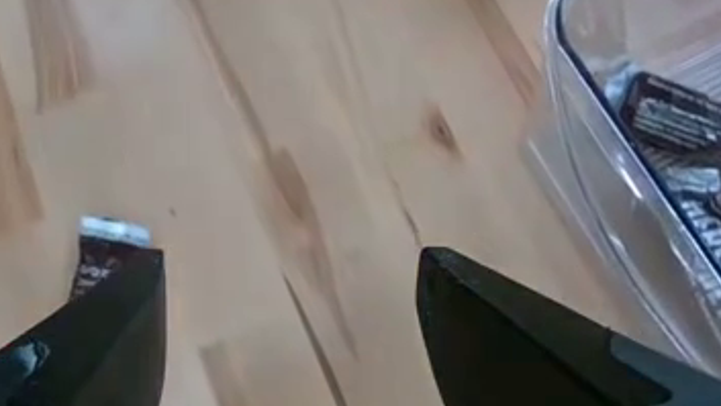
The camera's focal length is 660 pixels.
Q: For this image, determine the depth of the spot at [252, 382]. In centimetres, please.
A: 26.2 cm
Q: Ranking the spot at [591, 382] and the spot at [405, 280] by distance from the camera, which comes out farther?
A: The spot at [405, 280]
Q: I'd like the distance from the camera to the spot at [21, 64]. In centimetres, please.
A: 29.2 cm
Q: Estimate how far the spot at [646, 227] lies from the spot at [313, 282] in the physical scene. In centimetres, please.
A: 12.8 cm
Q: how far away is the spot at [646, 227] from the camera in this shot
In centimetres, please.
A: 27.2 cm
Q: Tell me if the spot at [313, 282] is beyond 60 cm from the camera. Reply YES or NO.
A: NO
